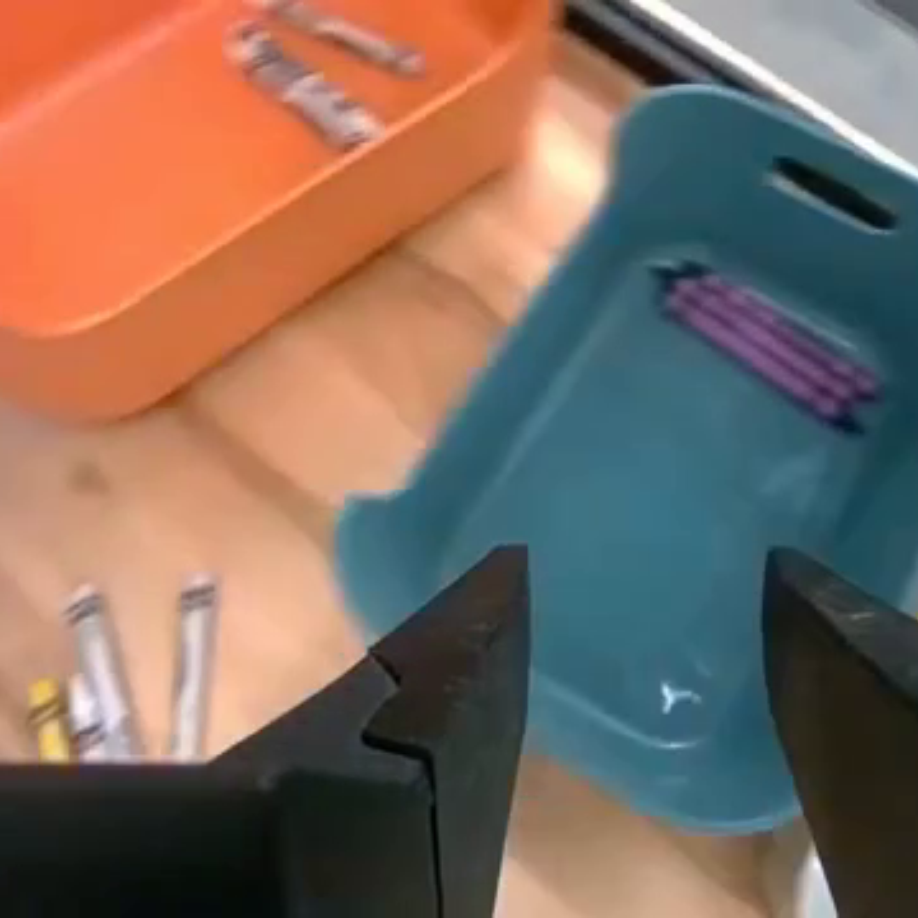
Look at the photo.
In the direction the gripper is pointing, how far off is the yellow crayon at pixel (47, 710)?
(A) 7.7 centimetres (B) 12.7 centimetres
B
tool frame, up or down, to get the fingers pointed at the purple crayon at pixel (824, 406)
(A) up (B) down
B
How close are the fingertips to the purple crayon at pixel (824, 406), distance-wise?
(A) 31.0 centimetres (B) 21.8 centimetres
B
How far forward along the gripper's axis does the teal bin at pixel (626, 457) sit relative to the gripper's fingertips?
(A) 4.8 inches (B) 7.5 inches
B
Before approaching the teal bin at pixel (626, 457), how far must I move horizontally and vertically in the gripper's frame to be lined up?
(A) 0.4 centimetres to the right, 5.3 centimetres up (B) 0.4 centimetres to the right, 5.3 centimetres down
B
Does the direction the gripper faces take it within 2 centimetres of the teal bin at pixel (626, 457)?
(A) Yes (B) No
B
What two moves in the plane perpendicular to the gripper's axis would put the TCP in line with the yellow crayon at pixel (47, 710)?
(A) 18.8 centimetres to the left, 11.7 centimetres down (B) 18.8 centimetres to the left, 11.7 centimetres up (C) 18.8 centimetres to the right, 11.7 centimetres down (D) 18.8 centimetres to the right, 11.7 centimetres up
A
